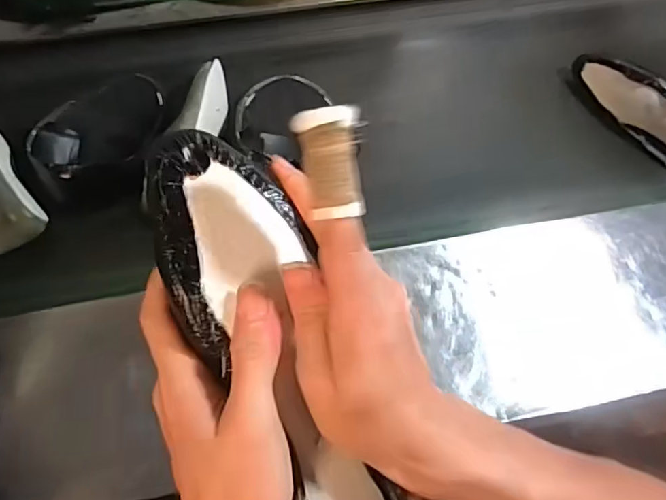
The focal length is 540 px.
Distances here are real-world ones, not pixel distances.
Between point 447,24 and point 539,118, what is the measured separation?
0.804 feet

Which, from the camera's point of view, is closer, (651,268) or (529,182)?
(651,268)

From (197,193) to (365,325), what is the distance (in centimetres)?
10.5

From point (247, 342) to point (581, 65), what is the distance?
0.88 m

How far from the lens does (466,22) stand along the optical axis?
39.00 inches

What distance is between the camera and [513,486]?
0.30 metres

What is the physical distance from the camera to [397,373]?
0.923 feet

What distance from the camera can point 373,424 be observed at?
0.28m

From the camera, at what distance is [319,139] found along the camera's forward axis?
24.2 centimetres

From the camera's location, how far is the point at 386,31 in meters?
1.04

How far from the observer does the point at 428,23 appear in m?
1.02

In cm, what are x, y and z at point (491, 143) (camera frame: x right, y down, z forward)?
(30.0, -20.9, 104.3)

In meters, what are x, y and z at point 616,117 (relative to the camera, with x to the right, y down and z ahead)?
(0.461, -0.222, 0.907)

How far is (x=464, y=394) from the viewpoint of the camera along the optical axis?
0.67 meters

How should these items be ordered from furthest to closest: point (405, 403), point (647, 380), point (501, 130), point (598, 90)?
1. point (501, 130)
2. point (598, 90)
3. point (647, 380)
4. point (405, 403)

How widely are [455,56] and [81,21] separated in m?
0.69

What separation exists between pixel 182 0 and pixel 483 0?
0.57 metres

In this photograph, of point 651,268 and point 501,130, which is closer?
point 651,268

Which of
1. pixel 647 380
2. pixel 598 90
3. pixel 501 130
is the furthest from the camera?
pixel 501 130

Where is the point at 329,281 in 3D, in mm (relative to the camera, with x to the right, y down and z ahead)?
(-3, 14, 260)

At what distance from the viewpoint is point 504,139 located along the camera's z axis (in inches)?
40.55
